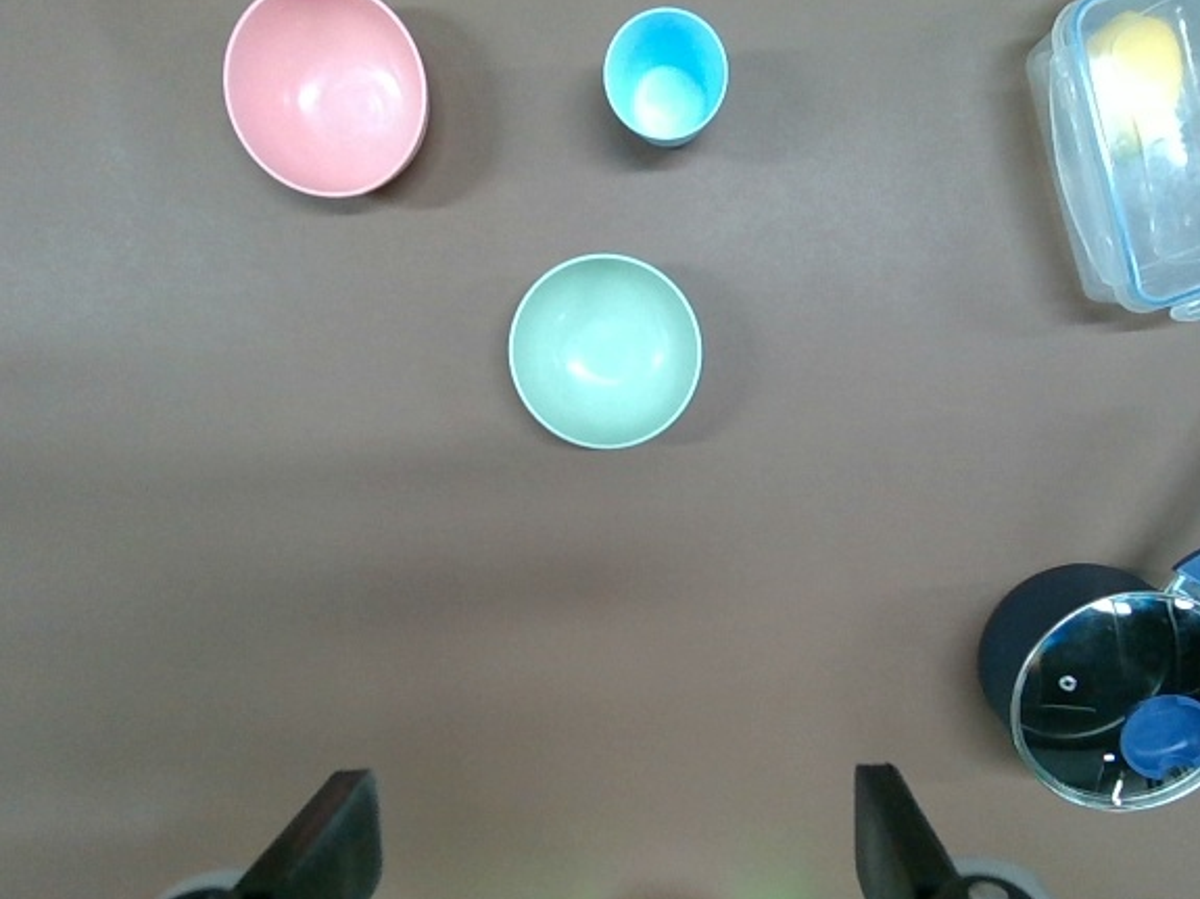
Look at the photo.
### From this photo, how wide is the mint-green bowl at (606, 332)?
about 0.137 meters

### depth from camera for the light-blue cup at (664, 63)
about 0.565 meters

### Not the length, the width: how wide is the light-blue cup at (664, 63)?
about 0.083 meters

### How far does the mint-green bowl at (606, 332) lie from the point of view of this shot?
about 0.600 meters

